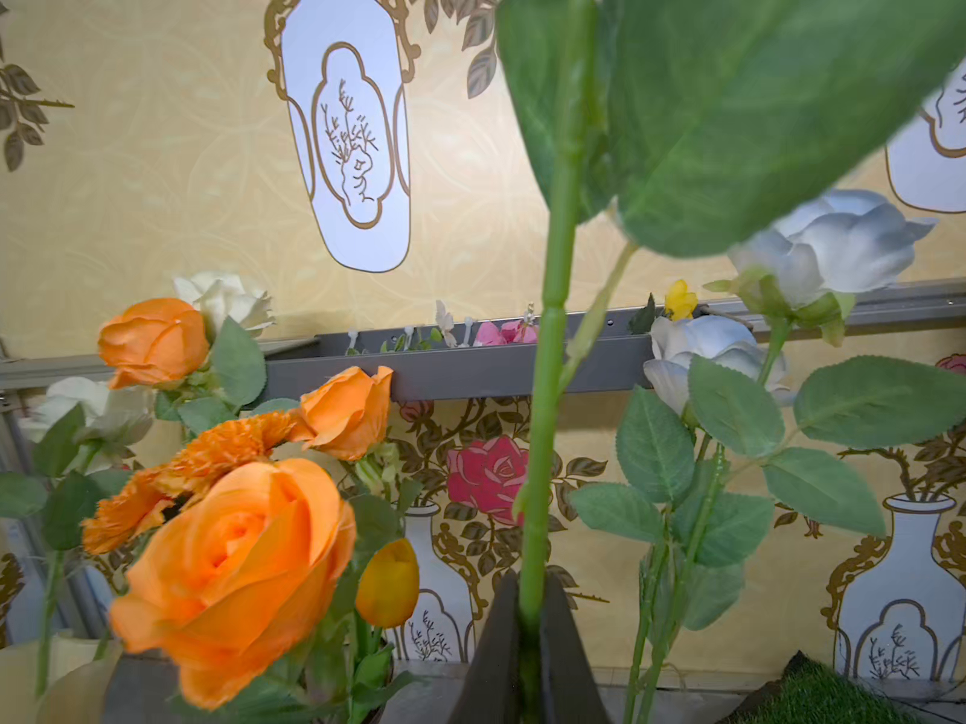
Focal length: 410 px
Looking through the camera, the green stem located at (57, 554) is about 34.4 cm away.
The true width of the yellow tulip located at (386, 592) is 3.3 cm.
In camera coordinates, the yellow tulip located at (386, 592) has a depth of 22.3 cm.
